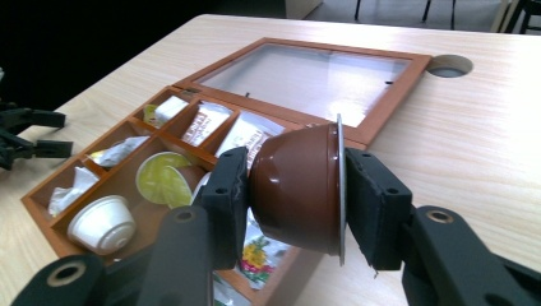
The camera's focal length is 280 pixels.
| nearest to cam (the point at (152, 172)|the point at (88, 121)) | point at (152, 172) |
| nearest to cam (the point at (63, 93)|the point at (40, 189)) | point at (40, 189) |
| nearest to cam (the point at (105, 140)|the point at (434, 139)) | point at (434, 139) |
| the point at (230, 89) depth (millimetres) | 356 |
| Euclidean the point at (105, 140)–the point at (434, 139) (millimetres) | 349 |
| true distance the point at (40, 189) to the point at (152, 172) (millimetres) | 120 |
